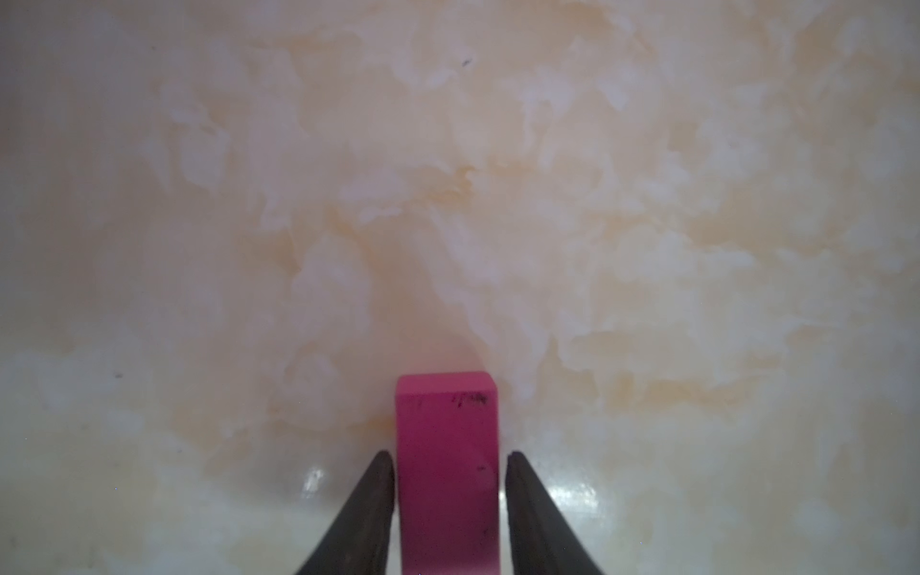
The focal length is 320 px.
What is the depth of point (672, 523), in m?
0.108
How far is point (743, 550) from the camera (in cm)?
11.0
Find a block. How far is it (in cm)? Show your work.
Pixel: (445, 404)
Opposite edges: (397, 475), (499, 473)
Size in pixels = sqrt((499 - 397)^2 + (475 - 473)^2) = 102 px
Real size: about 2.6 cm
Depth = focal length * real size / size in pixels = 320 * 2.6 / 102 = 8.2 cm
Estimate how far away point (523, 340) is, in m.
0.101
